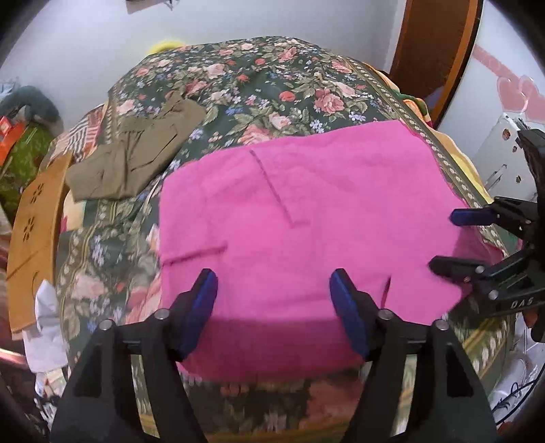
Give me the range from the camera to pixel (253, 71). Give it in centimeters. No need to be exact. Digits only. 31
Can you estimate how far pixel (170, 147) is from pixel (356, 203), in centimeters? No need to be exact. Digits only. 30
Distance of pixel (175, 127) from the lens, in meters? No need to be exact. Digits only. 0.32
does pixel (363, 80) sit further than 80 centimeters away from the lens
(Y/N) N
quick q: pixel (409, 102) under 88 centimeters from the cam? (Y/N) Y
